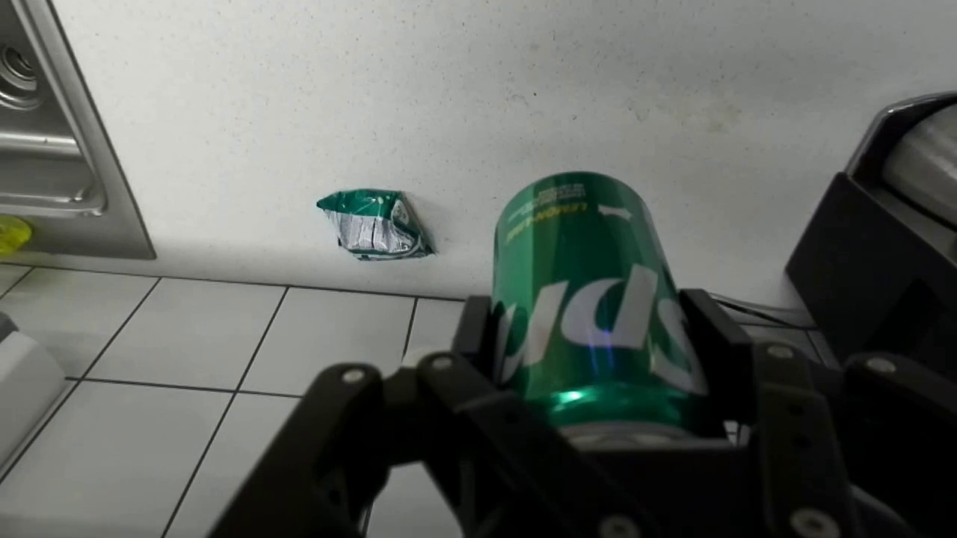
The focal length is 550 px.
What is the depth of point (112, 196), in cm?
76.1
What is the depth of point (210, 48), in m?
0.621
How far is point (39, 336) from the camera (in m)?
0.751
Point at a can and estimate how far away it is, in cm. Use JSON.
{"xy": [596, 359], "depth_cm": 12.3}
